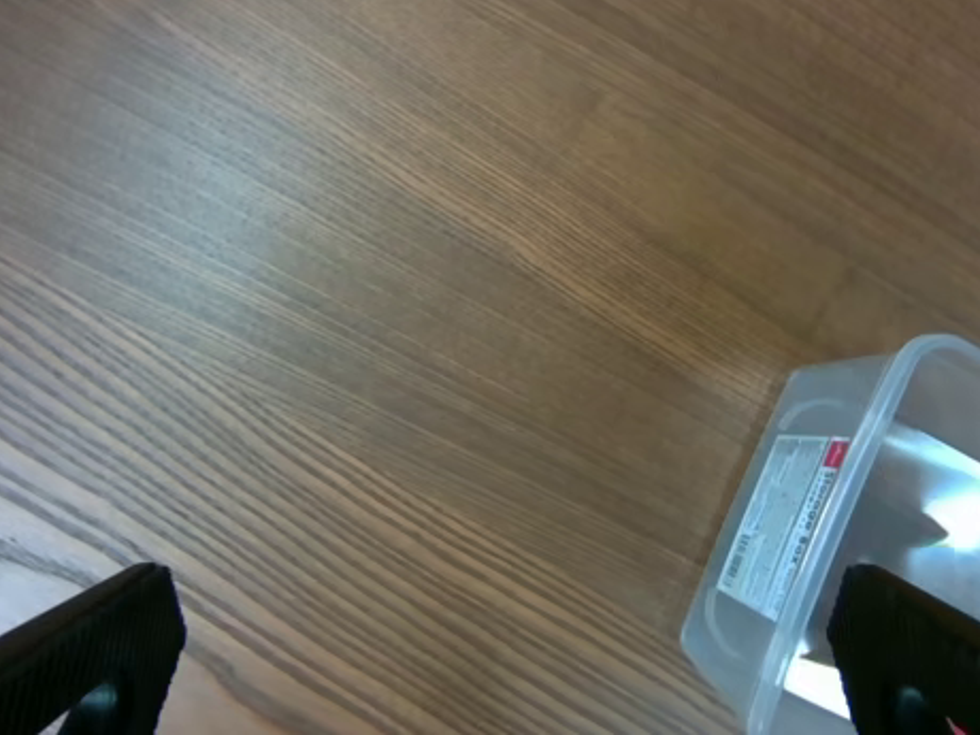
[request] Which is more near to the fingers, the white label or the container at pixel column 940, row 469?
A) the container
B) the white label
[reply] B
